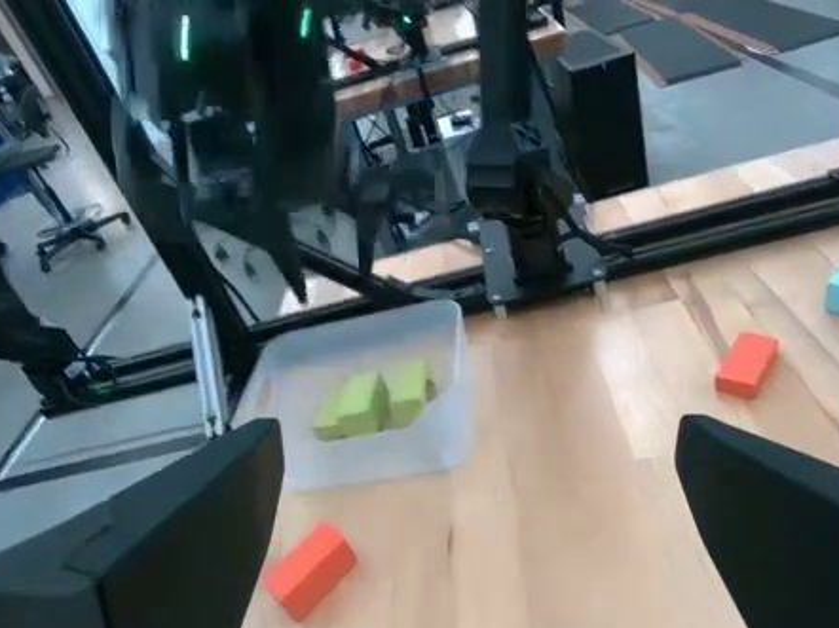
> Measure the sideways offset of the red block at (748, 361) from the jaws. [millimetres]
right: 239 millimetres
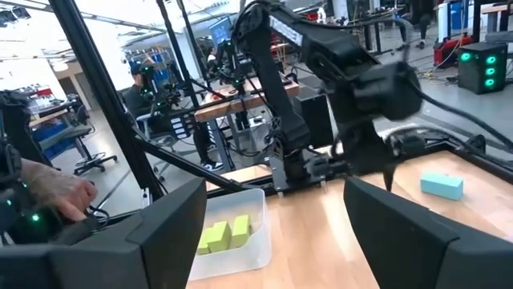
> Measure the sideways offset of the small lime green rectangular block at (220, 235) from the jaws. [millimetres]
left: 81 millimetres
